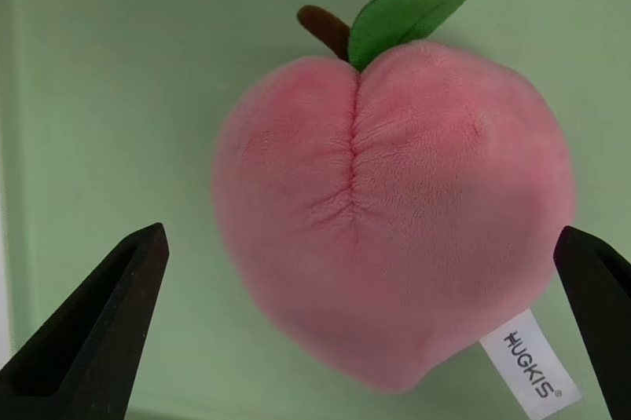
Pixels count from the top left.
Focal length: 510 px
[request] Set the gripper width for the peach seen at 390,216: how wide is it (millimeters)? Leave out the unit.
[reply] 112
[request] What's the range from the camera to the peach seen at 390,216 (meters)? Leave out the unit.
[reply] 0.149
